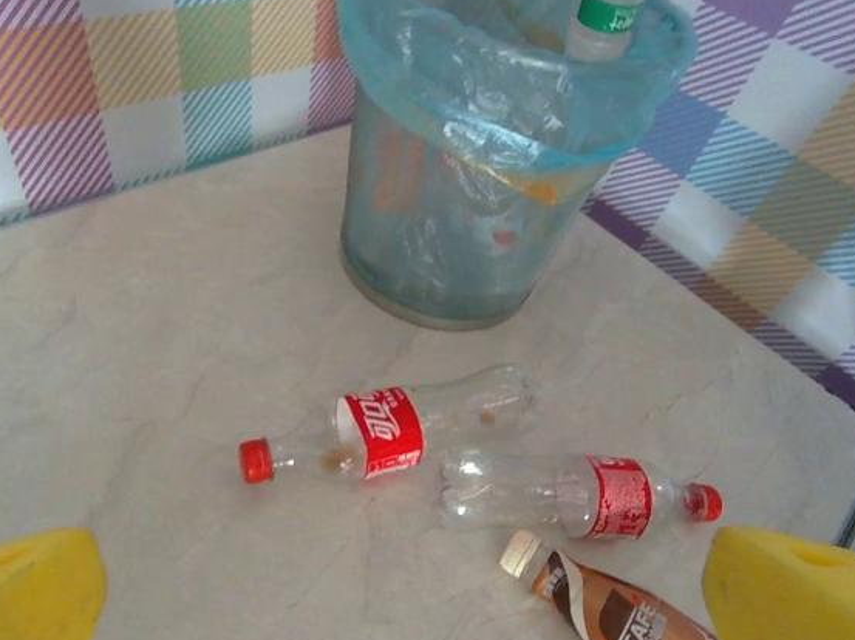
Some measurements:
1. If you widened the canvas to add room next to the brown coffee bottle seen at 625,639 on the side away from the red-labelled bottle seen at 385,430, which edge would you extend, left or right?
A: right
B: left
A
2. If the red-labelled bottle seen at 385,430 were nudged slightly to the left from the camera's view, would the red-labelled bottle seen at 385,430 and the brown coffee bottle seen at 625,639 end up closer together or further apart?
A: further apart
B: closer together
A
